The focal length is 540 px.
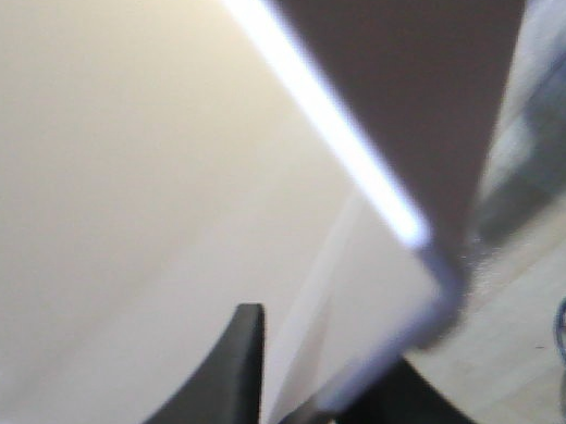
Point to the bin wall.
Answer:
(170, 184)

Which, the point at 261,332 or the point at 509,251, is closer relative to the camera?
the point at 261,332

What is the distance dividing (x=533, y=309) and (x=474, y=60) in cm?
61.6

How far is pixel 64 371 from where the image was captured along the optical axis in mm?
244

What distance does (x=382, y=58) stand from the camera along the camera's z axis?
0.10 metres

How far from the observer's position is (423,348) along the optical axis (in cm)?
77.9

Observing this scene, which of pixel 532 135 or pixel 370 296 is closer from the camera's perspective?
pixel 370 296

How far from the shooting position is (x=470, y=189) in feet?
0.34

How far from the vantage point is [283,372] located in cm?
14.1

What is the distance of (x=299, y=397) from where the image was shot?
106 millimetres

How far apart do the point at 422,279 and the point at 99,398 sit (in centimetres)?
17.4

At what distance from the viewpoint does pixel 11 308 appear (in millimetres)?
243

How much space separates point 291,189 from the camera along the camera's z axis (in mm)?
224

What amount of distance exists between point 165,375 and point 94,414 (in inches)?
1.64

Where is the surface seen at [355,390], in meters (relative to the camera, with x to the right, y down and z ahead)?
(0.012, 0.029, 0.088)

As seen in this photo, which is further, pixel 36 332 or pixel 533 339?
pixel 533 339

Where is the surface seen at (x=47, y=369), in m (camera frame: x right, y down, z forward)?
(-0.106, 0.071, 0.250)
